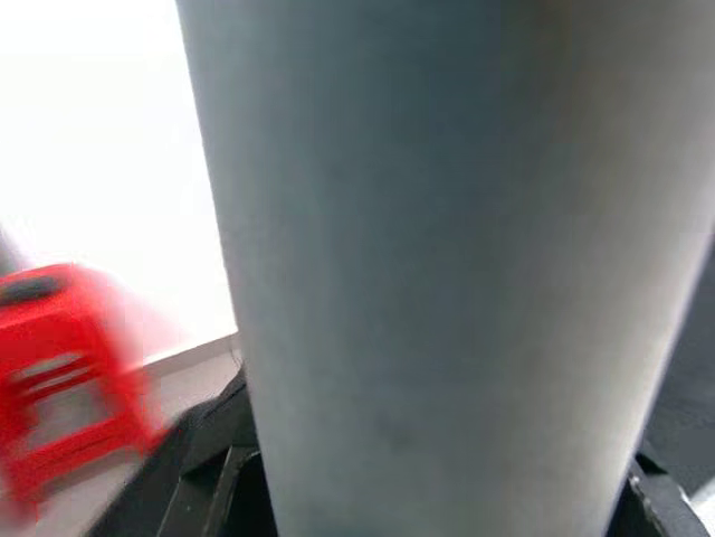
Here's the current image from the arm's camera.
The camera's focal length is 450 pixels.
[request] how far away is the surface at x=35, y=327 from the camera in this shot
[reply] 0.829 metres
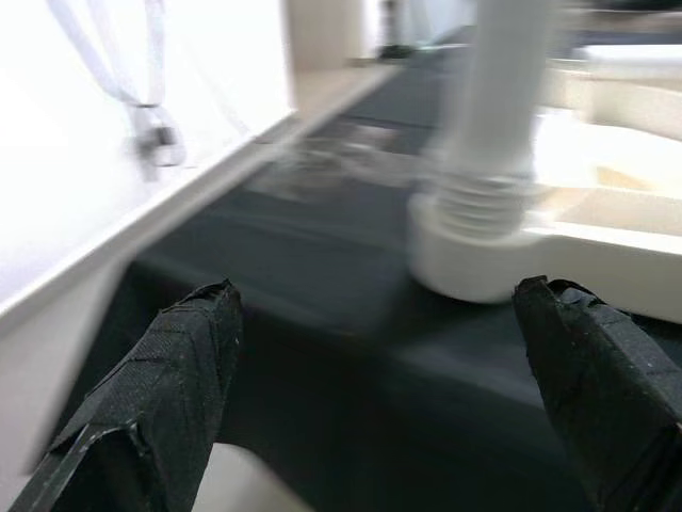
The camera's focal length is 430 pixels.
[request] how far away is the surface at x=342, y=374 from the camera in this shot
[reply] 0.163 metres
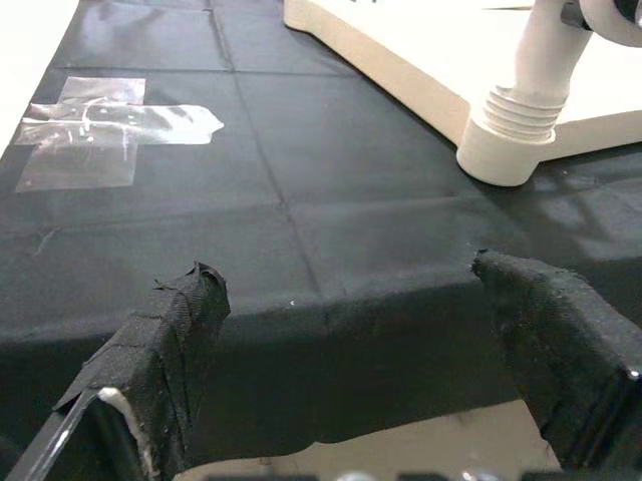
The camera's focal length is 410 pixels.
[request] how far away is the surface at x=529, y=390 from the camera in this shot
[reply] 0.083 metres
